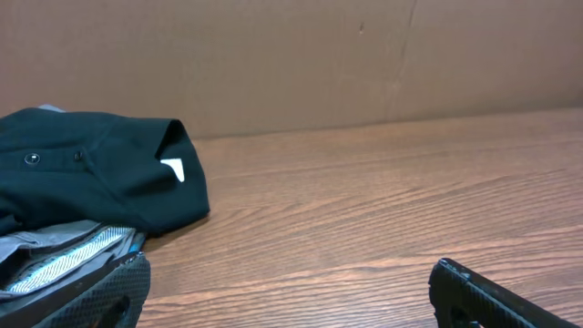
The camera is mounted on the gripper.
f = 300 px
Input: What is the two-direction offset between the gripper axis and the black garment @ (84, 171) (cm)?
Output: 21.0 left, then 6.4 down
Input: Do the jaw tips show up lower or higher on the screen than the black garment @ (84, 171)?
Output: lower
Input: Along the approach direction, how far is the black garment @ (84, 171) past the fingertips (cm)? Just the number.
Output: 19.0
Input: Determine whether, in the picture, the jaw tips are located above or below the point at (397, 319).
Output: above
